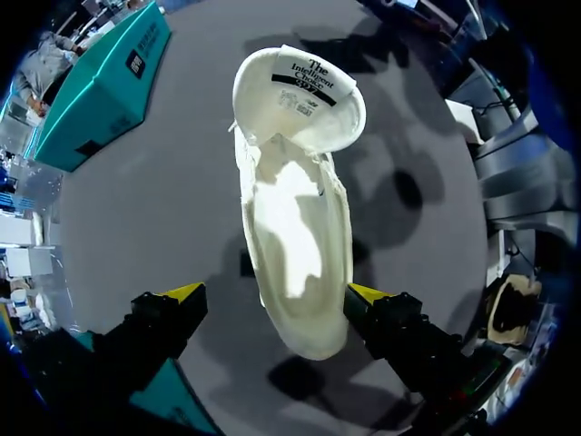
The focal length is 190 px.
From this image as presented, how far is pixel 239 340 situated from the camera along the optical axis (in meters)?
0.21

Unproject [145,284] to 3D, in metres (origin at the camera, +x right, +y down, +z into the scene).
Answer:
(-0.207, 0.100, 0.219)

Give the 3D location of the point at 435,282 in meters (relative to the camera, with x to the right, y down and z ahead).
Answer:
(0.232, 0.099, 0.216)

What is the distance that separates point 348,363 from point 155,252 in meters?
0.32

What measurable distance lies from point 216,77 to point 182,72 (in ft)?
0.31

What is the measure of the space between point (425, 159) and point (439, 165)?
0.117 ft

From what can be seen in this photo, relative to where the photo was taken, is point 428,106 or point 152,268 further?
point 428,106

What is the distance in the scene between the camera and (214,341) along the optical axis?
8.34 inches

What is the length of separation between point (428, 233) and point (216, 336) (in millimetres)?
331

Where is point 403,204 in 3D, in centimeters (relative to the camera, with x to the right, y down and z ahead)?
(16.3, -1.8, 22.7)

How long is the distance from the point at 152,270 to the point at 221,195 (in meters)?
0.15

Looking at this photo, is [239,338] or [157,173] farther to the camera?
[157,173]

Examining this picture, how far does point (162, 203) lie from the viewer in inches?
9.05

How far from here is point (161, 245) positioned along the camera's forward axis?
22.5 cm

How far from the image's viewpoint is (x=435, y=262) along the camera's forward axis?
0.717ft

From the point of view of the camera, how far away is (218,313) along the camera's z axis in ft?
0.71

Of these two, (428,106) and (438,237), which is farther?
(428,106)

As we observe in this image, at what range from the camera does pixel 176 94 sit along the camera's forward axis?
0.812ft

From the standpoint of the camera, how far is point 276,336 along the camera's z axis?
213 mm

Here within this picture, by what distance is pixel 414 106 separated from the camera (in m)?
0.24

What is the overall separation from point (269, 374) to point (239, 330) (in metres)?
0.09
